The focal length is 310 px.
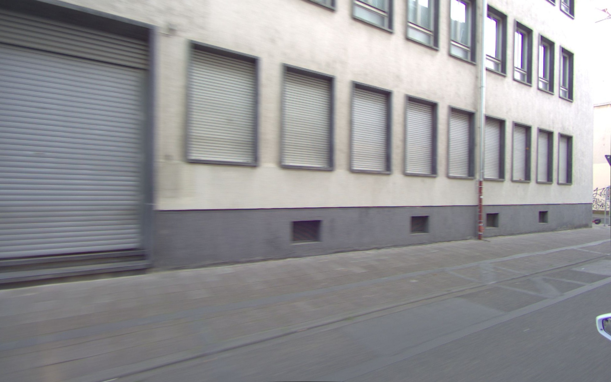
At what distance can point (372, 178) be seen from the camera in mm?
7706

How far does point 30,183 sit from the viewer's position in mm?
4663

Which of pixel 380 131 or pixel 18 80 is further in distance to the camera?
pixel 380 131

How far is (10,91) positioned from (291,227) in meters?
4.94

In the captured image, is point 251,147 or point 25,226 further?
point 251,147

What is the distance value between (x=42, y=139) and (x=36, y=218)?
44.8 inches

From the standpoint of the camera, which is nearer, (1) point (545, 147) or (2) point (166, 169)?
(2) point (166, 169)

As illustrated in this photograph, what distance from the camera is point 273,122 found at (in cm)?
628

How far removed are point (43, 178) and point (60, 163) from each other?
0.30 metres

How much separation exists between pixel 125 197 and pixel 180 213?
3.01 ft

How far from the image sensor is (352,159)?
7.56 meters

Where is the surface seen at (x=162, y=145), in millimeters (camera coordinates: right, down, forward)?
(-2410, -771, 5203)

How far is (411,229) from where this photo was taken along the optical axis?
8743 mm

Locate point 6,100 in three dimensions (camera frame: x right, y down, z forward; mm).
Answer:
(-4311, -1271, 4485)

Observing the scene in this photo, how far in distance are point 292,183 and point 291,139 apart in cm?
93

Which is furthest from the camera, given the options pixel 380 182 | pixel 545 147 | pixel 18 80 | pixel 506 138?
pixel 545 147

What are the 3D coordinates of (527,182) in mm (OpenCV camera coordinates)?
(8269, -394, 11814)

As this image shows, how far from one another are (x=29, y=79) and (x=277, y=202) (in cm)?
429

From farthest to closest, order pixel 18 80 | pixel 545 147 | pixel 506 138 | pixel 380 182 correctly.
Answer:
pixel 545 147
pixel 506 138
pixel 380 182
pixel 18 80

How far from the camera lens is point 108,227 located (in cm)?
514

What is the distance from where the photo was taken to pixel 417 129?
28.7ft

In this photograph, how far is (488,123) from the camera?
34.8 feet

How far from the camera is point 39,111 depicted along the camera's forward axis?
468cm
